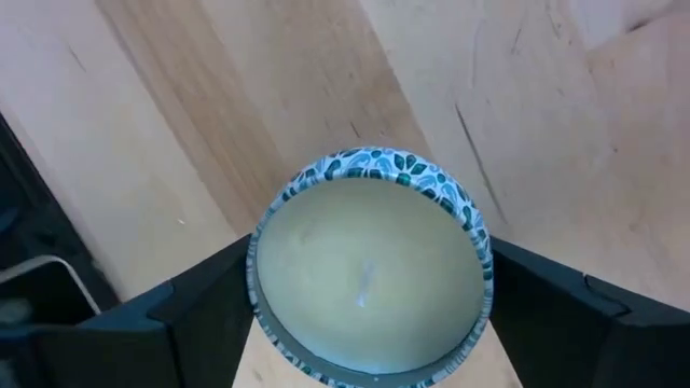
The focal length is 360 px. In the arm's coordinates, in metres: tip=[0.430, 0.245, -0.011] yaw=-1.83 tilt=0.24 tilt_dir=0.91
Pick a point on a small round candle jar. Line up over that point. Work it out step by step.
Small round candle jar: at (370, 275)
Spot straight below the gripper: (377, 253)
Error right in the picture: about 0.000 m
Error up in the picture: about 0.002 m
Picture right, in the arm's axes = (cos(yaw), sin(yaw)) = (cos(-1.83), sin(-1.83)) = (-0.256, -0.967)
Picture up, in the arm's axes = (-sin(yaw), cos(yaw)) = (0.967, -0.256)
Move = error right * picture right + error up * picture up = 0.000 * (-0.256, -0.967) + 0.002 * (0.967, -0.256) = (0.002, -0.001) m
Goal = tip + move = (0.430, 0.245) + (0.002, -0.001) = (0.432, 0.244) m
Length of the move = sqrt(0.002^2 + (-0.001)^2) = 0.002 m
Lined up to begin with (within 0.02 m)? 0.002 < 0.02, so yes
